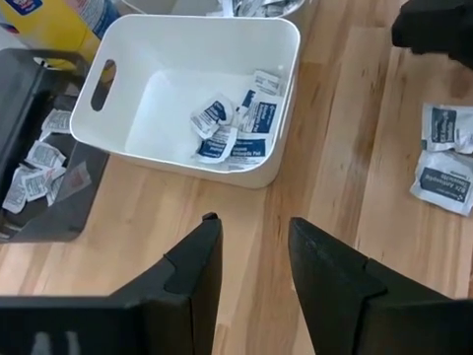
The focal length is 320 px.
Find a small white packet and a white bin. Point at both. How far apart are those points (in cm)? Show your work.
Small white packet: at (447, 183), depth ≈ 26.9 cm
White bin: at (184, 57), depth ≈ 35.2 cm
Gap across the image ≈ 27.3 cm
Depth gap = 35.2 - 26.9 = 8.3 cm
Straight-line distance = √(gap across the image² + depth gap²) = √(27.3² + 8.3²) = 28.5 cm
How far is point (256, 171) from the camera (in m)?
0.25
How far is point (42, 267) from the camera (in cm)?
35.2
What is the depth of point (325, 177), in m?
0.30
